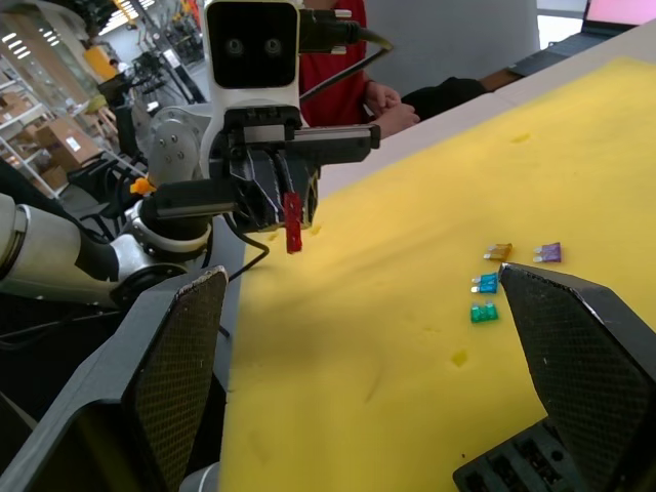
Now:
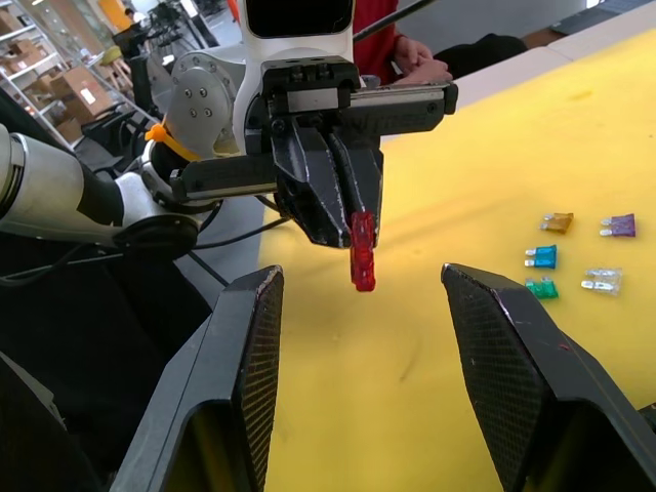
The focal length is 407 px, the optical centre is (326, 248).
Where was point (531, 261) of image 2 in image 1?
[476, 288]
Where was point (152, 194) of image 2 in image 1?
[143, 247]
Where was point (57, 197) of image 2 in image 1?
[56, 254]
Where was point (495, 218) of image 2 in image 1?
[447, 251]
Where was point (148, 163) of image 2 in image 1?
[137, 219]
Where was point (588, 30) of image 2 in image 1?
[529, 78]
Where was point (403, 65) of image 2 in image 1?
[374, 107]
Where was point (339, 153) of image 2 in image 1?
moved
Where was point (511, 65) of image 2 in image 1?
[465, 110]
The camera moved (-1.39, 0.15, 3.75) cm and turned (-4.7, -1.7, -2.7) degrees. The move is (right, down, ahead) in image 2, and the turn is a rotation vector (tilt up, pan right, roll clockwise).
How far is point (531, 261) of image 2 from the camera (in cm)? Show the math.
In image 1: (476, 288)
Lens distortion: small
With the camera's turn undone = (476, 288) rotated by (4.7, 1.7, 2.7) degrees = (488, 262)
Disparity in x = 488 - 531 = -43 px
Pixels from centre = 488 - 326 = 162 px
Depth = (focal length * move right - pixels from centre * move ahead) / disparity = (407 * (-1.39) - 162 * 3.75) / (-43) = (-565.73 - 607.5) / (-43) = -1173.23 / (-43) = 27.3 cm
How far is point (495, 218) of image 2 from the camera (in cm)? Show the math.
In image 1: (447, 251)
Lens distortion: small
With the camera's turn undone = (447, 251) rotated by (4.7, 1.7, 2.7) degrees = (461, 223)
Disparity in x = 461 - 495 = -34 px
Pixels from centre = 461 - 326 = 135 px
Depth = (focal length * move right - pixels from centre * move ahead) / disparity = (407 * (-1.39) - 135 * 3.75) / (-34) = (-565.73 - 506.25) / (-34) = -1071.98 / (-34) = 31.5 cm
